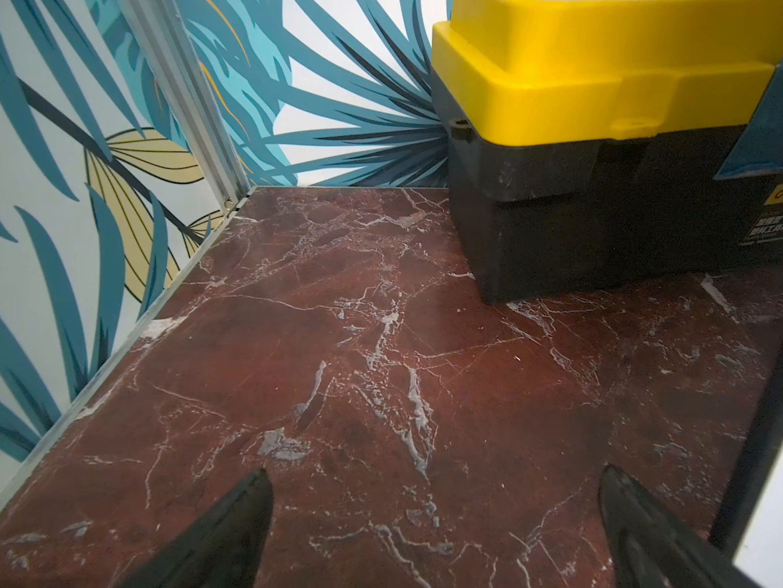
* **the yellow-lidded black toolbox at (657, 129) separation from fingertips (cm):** 18.9
